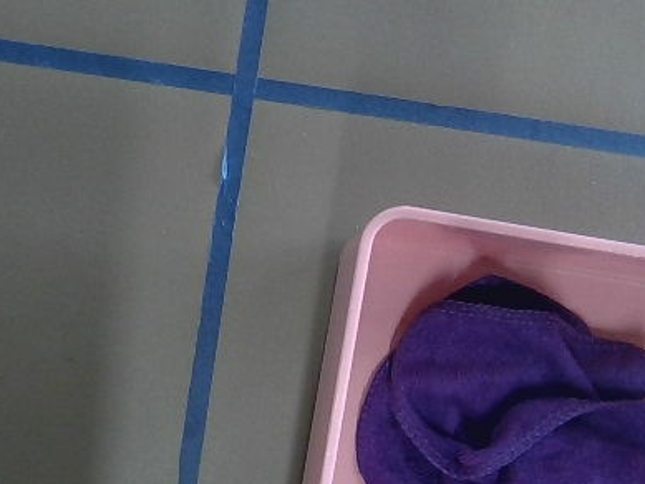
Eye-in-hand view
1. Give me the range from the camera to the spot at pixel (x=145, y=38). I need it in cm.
35.1
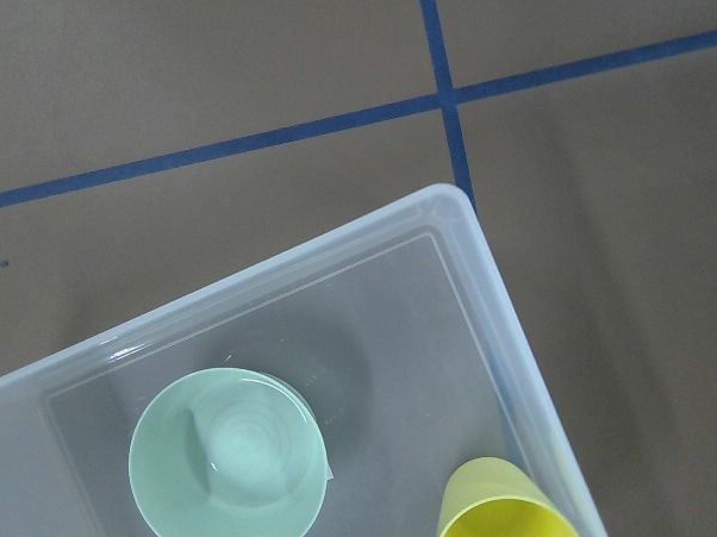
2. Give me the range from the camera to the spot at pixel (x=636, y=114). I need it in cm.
34.5
